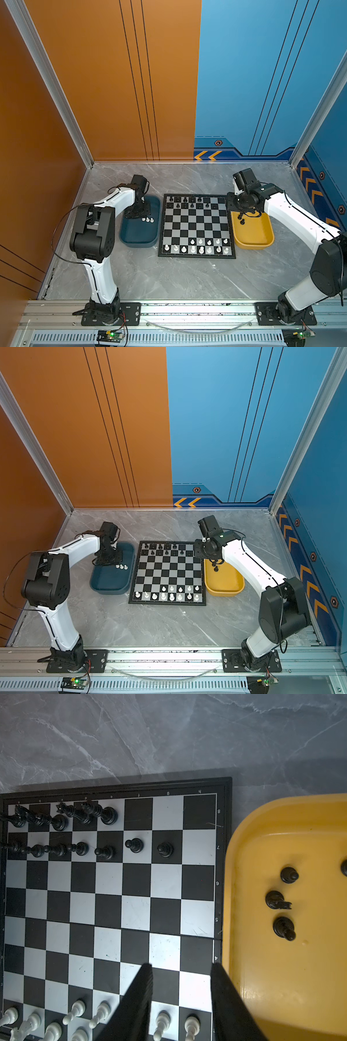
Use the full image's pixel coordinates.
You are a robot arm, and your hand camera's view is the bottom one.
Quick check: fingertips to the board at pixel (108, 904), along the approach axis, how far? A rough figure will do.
~5 inches
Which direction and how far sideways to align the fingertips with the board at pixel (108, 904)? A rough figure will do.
left 3 inches
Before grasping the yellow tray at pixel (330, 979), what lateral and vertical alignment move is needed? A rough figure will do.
right 6 inches; down 4 inches
